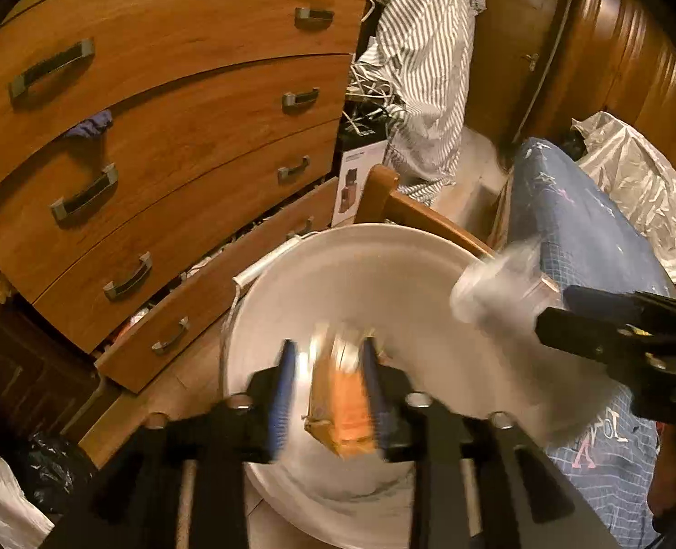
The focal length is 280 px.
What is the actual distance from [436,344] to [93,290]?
0.468 m

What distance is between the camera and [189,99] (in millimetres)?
279

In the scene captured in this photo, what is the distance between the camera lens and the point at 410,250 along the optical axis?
0.233 metres

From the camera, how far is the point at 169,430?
6.2cm

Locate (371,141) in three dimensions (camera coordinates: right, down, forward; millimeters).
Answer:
(98, -388, 746)

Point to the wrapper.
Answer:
(501, 290)

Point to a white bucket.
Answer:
[282, 272]

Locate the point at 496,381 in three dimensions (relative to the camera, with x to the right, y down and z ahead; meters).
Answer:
(0.141, 0.092, 0.205)

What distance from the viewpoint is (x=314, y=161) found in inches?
25.03

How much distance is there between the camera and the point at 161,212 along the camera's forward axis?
357 millimetres

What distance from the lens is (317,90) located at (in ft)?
1.533

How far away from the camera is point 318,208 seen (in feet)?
2.505

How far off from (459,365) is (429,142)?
96.4 cm

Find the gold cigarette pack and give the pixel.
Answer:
(341,404)

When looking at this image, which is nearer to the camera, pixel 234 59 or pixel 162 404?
pixel 234 59

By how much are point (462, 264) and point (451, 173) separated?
1.249m

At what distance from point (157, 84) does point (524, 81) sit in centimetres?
241.9

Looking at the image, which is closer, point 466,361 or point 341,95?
point 466,361

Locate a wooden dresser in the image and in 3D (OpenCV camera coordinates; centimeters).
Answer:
(168, 140), at (-22.5, -18.3, 29.4)

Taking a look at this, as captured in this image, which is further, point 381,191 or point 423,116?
point 423,116

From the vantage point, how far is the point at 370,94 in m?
0.673
